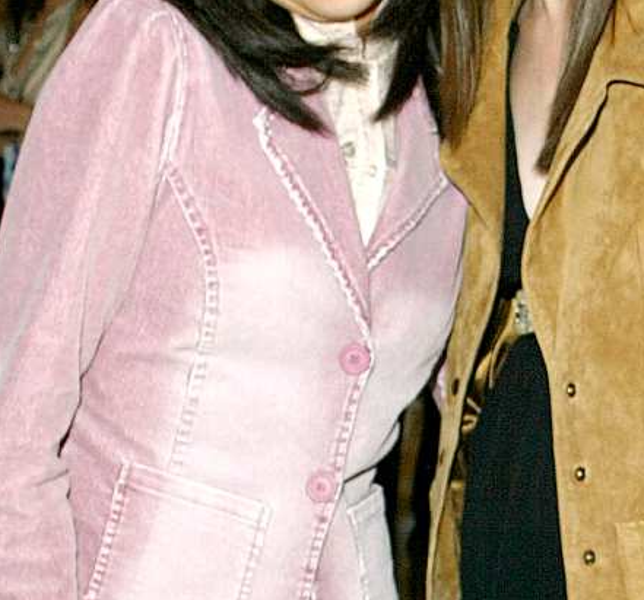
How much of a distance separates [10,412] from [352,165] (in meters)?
0.41

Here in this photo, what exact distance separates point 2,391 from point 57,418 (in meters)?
0.05

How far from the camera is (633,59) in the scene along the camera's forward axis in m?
1.45

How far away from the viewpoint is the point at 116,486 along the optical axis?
149cm

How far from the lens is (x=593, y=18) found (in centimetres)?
150

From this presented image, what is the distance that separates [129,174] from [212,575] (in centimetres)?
35

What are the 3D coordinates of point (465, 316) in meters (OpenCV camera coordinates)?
(0.14, 0.02, 1.66)

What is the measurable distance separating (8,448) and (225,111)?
336 millimetres

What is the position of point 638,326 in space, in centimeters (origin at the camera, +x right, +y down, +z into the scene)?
(27, 2, 144)

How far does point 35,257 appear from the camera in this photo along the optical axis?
143 centimetres

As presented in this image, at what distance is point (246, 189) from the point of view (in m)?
1.48

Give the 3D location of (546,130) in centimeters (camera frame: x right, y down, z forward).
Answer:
(21, -16, 157)

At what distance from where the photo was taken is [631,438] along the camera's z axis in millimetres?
1451

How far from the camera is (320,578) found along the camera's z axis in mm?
1561

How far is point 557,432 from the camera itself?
1.50 metres

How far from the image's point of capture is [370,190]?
63.7 inches

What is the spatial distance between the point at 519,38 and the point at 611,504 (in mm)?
510

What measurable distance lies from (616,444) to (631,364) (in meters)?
0.07
